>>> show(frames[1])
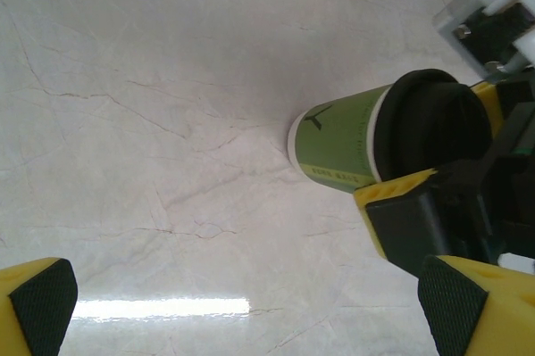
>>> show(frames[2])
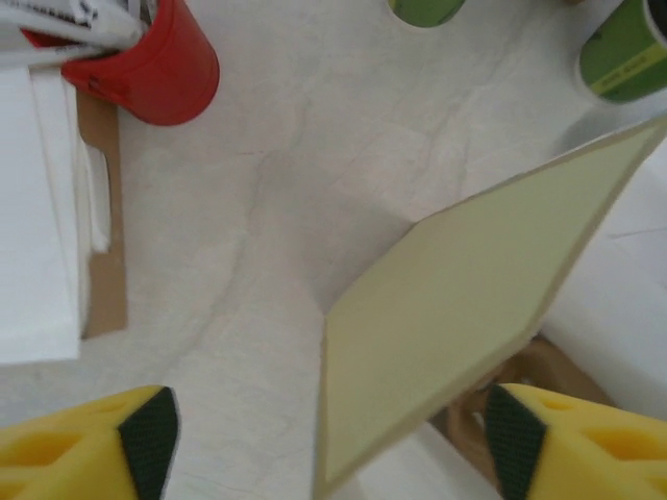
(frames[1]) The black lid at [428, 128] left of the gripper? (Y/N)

N

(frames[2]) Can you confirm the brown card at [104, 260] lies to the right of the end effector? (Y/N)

N

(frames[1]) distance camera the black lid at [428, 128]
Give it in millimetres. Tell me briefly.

180 millimeters, roughly.

